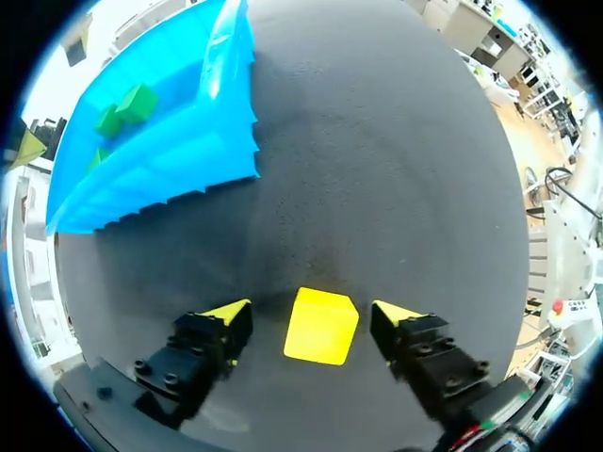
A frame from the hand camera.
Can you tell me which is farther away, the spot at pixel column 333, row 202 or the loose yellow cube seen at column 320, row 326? spot at pixel column 333, row 202
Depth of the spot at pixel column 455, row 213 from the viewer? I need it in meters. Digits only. 0.11
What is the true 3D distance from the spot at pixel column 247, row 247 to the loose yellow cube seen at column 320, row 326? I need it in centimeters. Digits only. 6
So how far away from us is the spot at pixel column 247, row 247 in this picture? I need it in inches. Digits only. 5
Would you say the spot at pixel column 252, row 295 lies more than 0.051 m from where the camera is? Yes
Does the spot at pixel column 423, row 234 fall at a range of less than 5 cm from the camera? No
